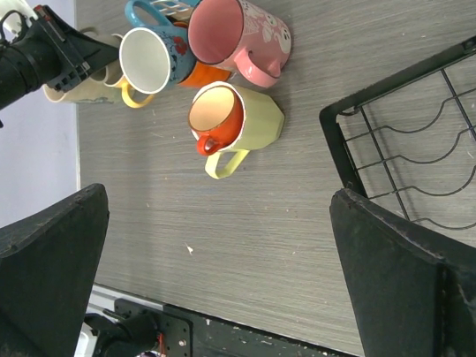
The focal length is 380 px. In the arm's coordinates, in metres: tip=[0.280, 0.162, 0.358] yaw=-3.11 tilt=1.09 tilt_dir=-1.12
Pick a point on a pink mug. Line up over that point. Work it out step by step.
Pink mug: pixel (239, 36)
Where the gripper would land: (412, 181)
Gap right in the picture ≈ -0.147 m
Gap up in the picture ≈ 0.161 m
Picture right, in the arm's axes = (cos(yaw), sin(yaw)) = (cos(-3.11), sin(-3.11)) = (-1.000, -0.032)
Picture up, in the arm's axes = (-sin(yaw), cos(yaw)) = (0.032, -1.000)
Move = gap right * picture right + gap up * picture up = -0.147 * (-1.000, -0.032) + 0.161 * (0.032, -1.000) = (0.152, -0.156) m
New position = tip + move = (0.280, 0.162) + (0.152, -0.156) = (0.432, 0.006) m
Length of the move = sqrt(0.152^2 + (-0.156)^2) = 0.218 m
Lined up before the move (within 0.02 m)? 0.218 >= 0.02, so no
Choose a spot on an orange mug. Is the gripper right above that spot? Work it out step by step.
Orange mug: pixel (215, 111)
Where the gripper would land: (412, 181)
Gap right in the picture ≈ -0.184 m
Gap up in the picture ≈ 0.081 m
Picture right, in the arm's axes = (cos(yaw), sin(yaw)) = (cos(-3.11), sin(-3.11)) = (-1.000, -0.032)
Picture up, in the arm's axes = (-sin(yaw), cos(yaw)) = (0.032, -1.000)
Move = gap right * picture right + gap up * picture up = -0.184 * (-1.000, -0.032) + 0.081 * (0.032, -1.000) = (0.187, -0.075) m
New position = tip + move = (0.280, 0.162) + (0.187, -0.075) = (0.467, 0.087) m
Length of the move = sqrt(0.187^2 + (-0.075)^2) = 0.201 m
Lined up (within 0.02 m)? 0.201 >= 0.02, so no
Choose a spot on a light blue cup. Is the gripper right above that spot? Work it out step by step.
Light blue cup: pixel (156, 56)
Where the gripper would land: (412, 181)
Gap right in the picture ≈ -0.267 m
Gap up in the picture ≈ 0.159 m
Picture right, in the arm's axes = (cos(yaw), sin(yaw)) = (cos(-3.11), sin(-3.11)) = (-1.000, -0.032)
Picture up, in the arm's axes = (-sin(yaw), cos(yaw)) = (0.032, -1.000)
Move = gap right * picture right + gap up * picture up = -0.267 * (-1.000, -0.032) + 0.159 * (0.032, -1.000) = (0.272, -0.150) m
New position = tip + move = (0.280, 0.162) + (0.272, -0.150) = (0.552, 0.012) m
Length of the move = sqrt(0.272^2 + (-0.150)^2) = 0.311 m
Lined up (within 0.02 m)? 0.311 >= 0.02, so no
